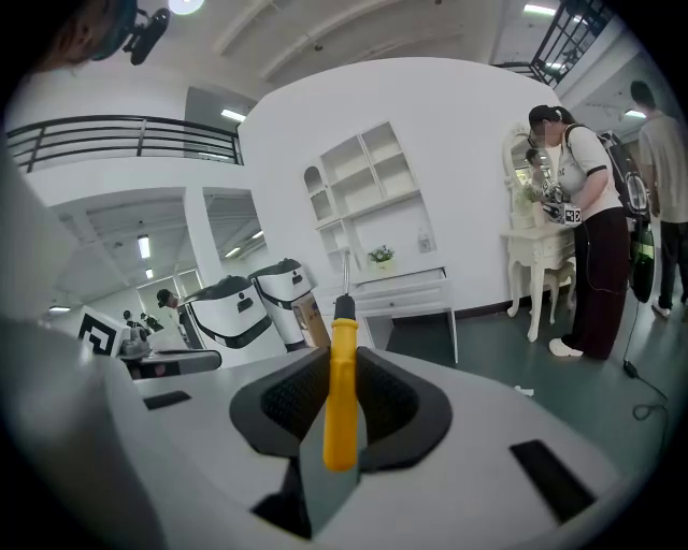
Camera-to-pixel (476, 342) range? Roughly 1.052 m from the viewpoint.
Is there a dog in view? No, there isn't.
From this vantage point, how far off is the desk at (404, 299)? 0.766 m or so.
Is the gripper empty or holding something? It is holding a tool by its handle.
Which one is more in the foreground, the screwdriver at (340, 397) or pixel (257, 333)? The screwdriver at (340, 397) sits closer.
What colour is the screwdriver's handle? Yellow-orange and black
